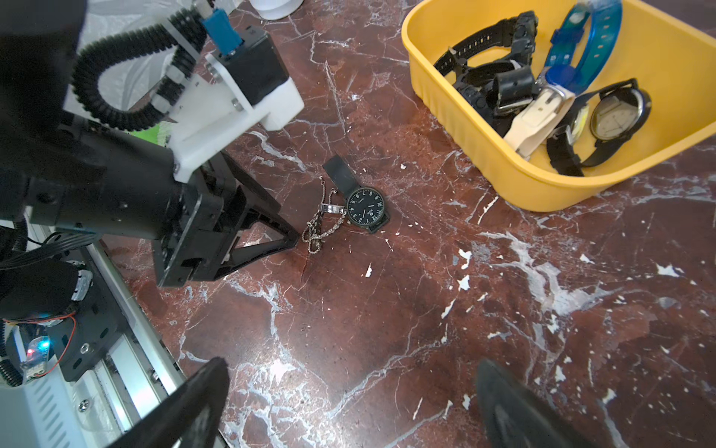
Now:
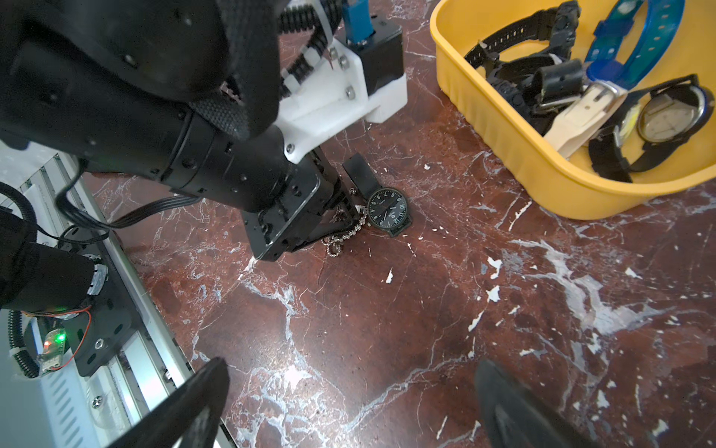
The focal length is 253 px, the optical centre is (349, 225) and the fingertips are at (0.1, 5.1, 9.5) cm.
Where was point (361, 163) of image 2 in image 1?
[339, 165]
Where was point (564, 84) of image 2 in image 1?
[517, 88]
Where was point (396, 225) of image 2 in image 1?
[374, 222]
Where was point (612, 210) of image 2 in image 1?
[568, 202]
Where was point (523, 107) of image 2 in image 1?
[486, 109]
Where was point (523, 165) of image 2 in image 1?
[488, 163]
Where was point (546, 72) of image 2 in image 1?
[502, 77]
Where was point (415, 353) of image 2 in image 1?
[393, 341]
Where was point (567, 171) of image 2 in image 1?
[523, 167]
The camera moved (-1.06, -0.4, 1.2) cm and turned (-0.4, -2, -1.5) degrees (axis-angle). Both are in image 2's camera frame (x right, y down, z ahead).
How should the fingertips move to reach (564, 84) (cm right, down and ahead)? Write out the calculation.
Match in image 1: (517, 88)
Lens distortion: small
Without the rotation = (517, 88) rotated by (0.4, 2, 1.5) degrees = (534, 87)
Shift in x = 534 - 564 = -30 px
Pixels from centre = 534 - 349 = 185 px
Depth = (focal length * move right - pixels from centre * move ahead) / shift = (253 * (-1.06) - 185 * 1.2) / (-30) = (-268.18 - 222) / (-30) = -490.18 / (-30) = 16.3 cm
Right of the camera: about 13.9 cm
Down from the camera: about -8.5 cm
Offset = (right, down, depth) - fingertips = (13.9, -8.5, 16.3) - (0.1, 5.1, 9.5) = (13.8, -13.6, 6.8) cm
Between the fingers? no
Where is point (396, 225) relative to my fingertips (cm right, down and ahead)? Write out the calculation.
Match in image 1: (374, 222)
Lens distortion: small
Without the rotation = (374, 222) rotated by (0.4, 2, 1.5) degrees = (383, 221)
Shift in x = 383 - 396 = -13 px
Pixels from centre = 383 - 349 = 34 px
Depth = (focal length * move right - pixels from centre * move ahead) / shift = (253 * (-1.06) - 34 * 1.2) / (-13) = (-268.18 - 40.8) / (-13) = -308.98 / (-13) = 23.8 cm
Right of the camera = (x - centre x) * depth / focal length = (396 - 349) * 23.8 / 253 = 4.4 cm
Down from the camera = (y - centre y) * depth / focal length = (225 - 225) * 23.8 / 253 = 0.0 cm
Offset = (right, down, depth) - fingertips = (4.4, 0.0, 23.8) - (0.1, 5.1, 9.5) = (4.3, -5.1, 14.3) cm
Between the fingers? no
